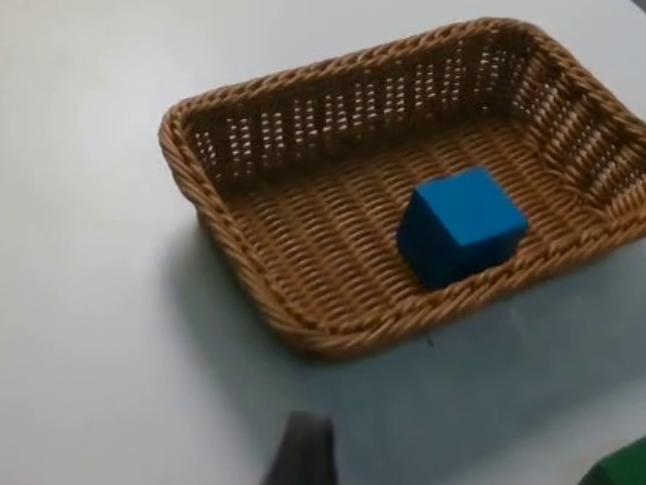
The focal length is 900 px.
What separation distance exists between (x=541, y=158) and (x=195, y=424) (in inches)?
12.46

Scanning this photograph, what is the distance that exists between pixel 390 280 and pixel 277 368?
0.092m

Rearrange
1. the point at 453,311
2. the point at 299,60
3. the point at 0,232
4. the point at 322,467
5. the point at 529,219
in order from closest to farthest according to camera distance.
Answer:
the point at 322,467 → the point at 453,311 → the point at 0,232 → the point at 529,219 → the point at 299,60

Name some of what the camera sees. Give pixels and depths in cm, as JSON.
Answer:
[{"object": "basket", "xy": [317, 81], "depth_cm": 57.9}, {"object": "blue cube", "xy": [459, 223], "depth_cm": 51.6}]

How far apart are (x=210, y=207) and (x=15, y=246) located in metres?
0.132

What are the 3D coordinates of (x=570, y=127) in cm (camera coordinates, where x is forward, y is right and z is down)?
(63.3, 16.9, -7.9)

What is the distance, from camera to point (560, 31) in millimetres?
764

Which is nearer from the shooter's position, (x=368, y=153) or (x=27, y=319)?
(x=27, y=319)

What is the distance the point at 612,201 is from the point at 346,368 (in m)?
0.223

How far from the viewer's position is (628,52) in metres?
0.760

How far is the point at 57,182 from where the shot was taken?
1.866 feet

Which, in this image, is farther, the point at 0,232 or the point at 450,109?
the point at 450,109

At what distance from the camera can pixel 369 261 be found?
0.559 m

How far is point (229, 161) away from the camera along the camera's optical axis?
0.572 metres

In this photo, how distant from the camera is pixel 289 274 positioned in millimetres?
542

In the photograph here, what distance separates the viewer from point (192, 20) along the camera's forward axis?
2.277 ft

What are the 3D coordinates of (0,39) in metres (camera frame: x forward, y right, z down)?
(0.644, -0.232, -0.147)

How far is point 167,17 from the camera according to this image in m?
0.692
